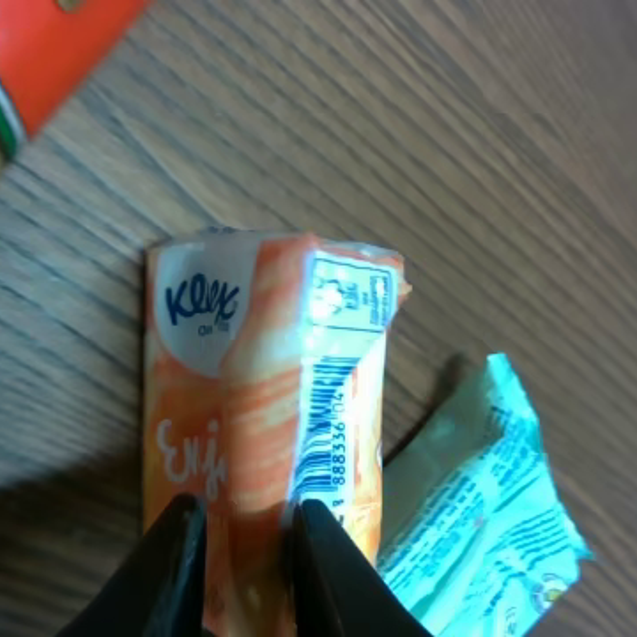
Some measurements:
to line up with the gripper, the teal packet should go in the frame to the left.
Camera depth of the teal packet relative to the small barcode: farther.
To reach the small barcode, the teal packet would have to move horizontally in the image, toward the left.
